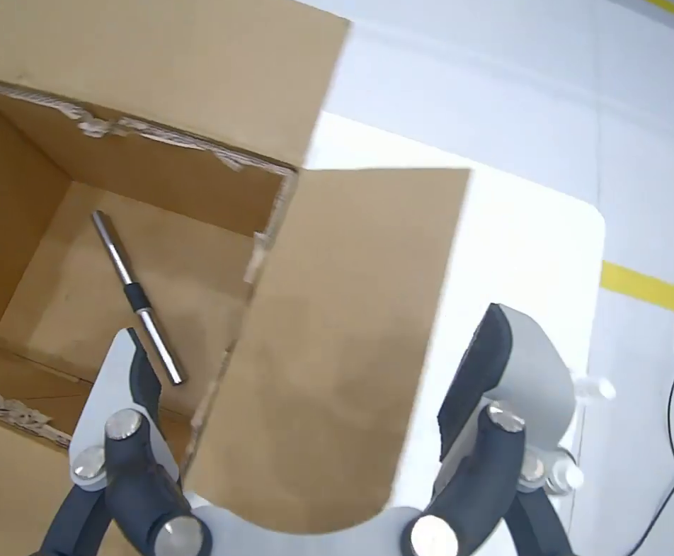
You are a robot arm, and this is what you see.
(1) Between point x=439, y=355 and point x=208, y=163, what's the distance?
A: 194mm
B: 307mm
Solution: B
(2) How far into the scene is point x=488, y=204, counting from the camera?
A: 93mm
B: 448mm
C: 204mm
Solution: B
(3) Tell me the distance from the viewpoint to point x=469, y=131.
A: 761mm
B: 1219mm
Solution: B
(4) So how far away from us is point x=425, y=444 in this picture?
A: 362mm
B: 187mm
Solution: A
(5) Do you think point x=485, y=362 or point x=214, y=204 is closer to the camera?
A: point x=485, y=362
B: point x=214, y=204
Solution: A
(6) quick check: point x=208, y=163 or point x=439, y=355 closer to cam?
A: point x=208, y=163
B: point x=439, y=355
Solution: A
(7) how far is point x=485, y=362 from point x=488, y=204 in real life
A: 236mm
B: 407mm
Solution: B
